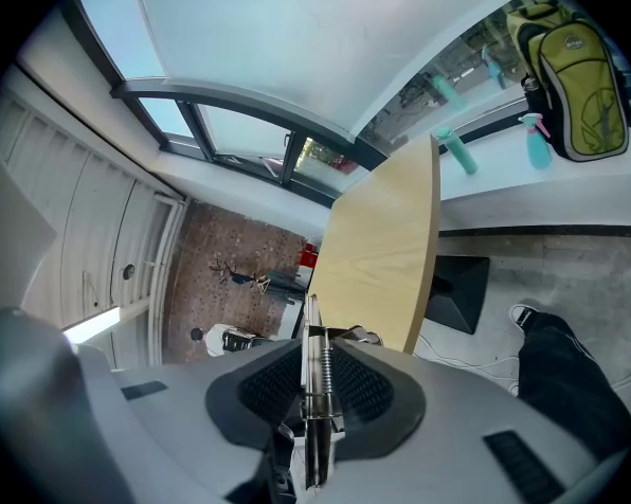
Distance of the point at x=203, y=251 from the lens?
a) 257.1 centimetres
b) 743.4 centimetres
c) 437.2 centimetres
a)
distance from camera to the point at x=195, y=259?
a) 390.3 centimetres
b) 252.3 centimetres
b)
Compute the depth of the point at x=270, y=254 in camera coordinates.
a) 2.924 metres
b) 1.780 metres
a)
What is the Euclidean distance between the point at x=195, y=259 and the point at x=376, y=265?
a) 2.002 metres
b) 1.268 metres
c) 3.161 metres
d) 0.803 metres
c)
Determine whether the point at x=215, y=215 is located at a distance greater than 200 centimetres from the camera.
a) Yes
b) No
a)
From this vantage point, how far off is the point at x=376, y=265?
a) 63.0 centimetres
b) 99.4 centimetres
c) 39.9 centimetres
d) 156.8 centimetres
c)
